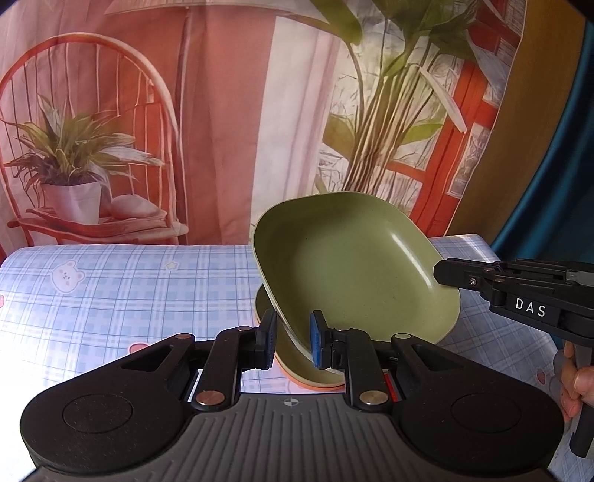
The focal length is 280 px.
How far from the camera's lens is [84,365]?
0.675 ft

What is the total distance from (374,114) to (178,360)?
374 mm

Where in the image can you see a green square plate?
[353, 266]

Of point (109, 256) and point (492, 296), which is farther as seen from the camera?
point (109, 256)

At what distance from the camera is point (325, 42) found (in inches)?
10.65

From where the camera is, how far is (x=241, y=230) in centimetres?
46.8

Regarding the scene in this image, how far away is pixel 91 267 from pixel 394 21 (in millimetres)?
508

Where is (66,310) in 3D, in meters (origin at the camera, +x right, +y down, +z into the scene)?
(-0.259, 0.072, 0.244)

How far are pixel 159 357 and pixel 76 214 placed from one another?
1.484 feet

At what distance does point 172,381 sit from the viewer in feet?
0.22

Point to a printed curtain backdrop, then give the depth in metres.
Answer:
(223,129), 0.341 metres

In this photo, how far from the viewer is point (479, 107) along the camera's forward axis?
0.33 meters

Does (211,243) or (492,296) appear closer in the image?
(492,296)

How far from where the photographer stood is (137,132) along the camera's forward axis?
31.8cm

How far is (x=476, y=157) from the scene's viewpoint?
389mm

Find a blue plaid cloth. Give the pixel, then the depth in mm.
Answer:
(130,289), 292 mm

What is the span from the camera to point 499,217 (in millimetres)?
522

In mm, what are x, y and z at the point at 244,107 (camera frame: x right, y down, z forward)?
(-57, -179, 323)

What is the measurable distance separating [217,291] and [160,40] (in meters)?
0.32

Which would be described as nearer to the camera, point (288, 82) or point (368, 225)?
point (368, 225)
